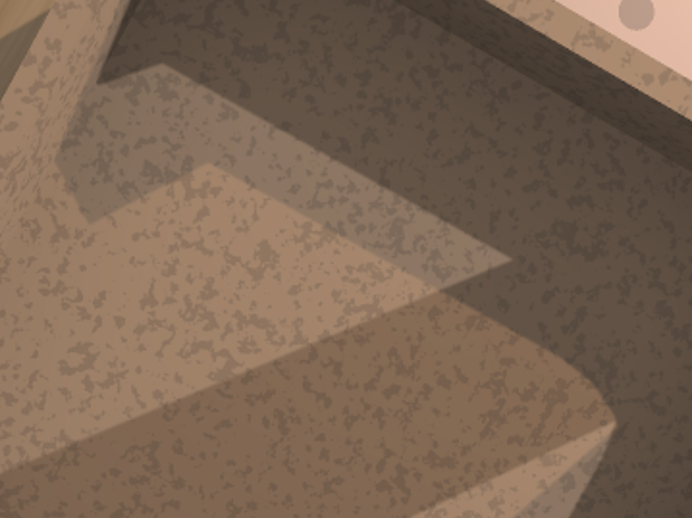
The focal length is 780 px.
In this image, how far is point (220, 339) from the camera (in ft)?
0.672

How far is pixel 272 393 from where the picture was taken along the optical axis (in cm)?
20.7

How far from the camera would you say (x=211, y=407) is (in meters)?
0.205

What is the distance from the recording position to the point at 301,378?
0.208 metres

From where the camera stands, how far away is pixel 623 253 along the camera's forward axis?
0.216m

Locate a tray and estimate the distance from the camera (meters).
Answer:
[344,334], 0.208 meters

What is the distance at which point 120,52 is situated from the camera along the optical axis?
0.199m

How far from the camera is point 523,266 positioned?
0.698 ft

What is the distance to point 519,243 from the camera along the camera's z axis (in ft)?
0.697
